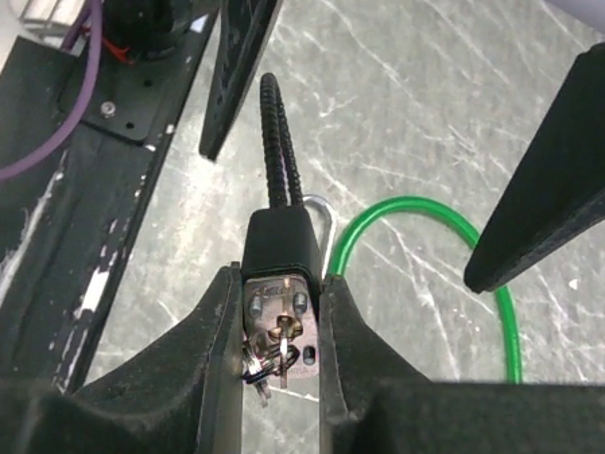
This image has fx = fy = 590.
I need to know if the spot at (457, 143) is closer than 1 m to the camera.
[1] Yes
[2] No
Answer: [1]
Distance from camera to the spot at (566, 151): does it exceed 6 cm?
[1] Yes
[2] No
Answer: [1]
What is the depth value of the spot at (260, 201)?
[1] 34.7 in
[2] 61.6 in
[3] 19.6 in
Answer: [3]
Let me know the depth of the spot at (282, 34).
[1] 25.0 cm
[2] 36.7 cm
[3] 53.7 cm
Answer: [3]
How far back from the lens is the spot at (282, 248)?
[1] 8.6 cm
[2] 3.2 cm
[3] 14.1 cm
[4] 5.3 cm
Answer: [3]
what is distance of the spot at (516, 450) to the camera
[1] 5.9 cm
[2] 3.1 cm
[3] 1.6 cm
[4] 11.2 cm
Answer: [2]
